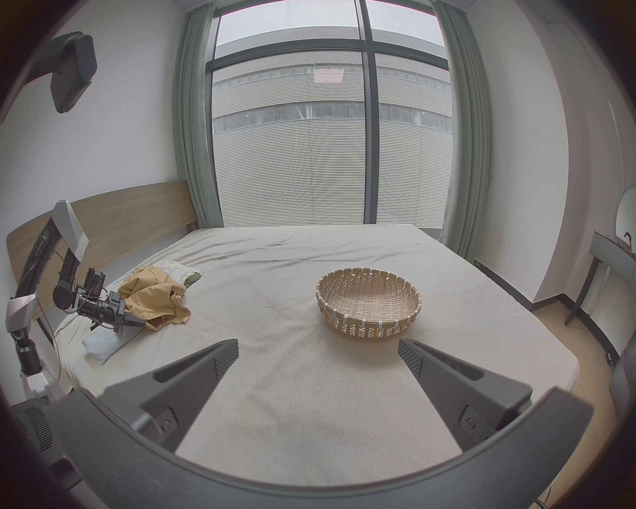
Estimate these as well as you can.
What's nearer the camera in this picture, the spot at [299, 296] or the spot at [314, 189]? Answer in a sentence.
Comparing the spot at [299, 296] and the spot at [314, 189], the smaller distance from the camera belongs to the spot at [299, 296].
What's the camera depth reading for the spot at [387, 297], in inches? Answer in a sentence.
The distance between the lens and the spot at [387, 297] is 19.8 inches.
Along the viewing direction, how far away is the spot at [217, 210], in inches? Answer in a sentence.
The estimated depth of the spot at [217, 210] from the camera is 54.9 inches.
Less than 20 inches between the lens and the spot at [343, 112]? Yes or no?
no
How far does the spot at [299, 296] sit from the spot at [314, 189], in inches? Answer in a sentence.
Measured in 3D, the distance from the spot at [314, 189] to the spot at [299, 296] is 44.2 inches.
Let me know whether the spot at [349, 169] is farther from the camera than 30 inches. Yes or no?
yes
